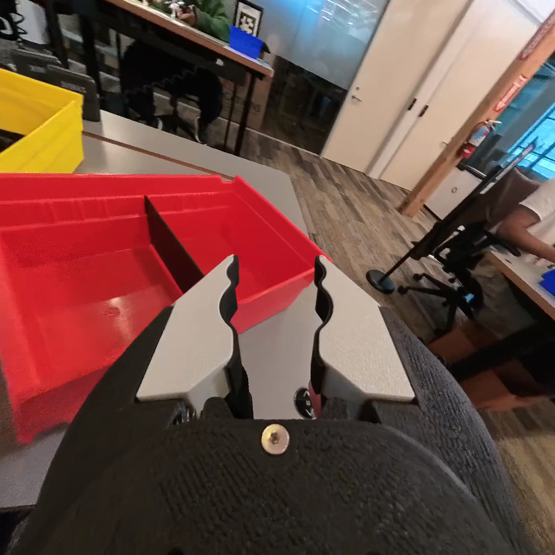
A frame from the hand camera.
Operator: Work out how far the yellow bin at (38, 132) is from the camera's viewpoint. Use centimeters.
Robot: ~27 centimeters.
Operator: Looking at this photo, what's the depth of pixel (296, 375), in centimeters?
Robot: ~29 centimeters.
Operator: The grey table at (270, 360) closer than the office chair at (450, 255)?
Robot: Yes.
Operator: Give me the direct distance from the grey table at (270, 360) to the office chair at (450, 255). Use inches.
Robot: ~73 inches.
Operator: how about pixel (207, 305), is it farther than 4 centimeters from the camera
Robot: Yes.
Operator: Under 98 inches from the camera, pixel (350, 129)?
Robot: No.
